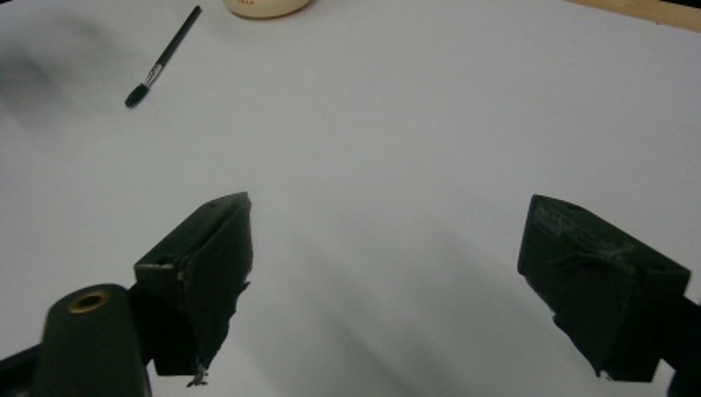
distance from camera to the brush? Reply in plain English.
The brush appears at a camera distance of 32.4 cm.

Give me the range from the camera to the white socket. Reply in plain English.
I can't find the white socket in this picture.

